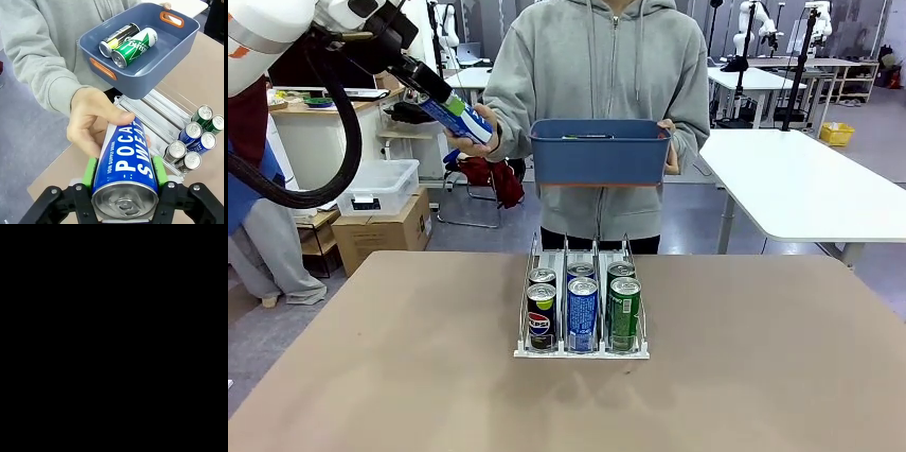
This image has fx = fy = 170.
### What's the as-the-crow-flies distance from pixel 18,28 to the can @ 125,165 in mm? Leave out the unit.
387

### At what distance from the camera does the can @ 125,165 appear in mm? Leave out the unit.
109

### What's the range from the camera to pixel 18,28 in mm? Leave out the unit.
319

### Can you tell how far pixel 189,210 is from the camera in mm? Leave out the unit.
90

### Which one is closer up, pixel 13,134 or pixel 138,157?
pixel 138,157

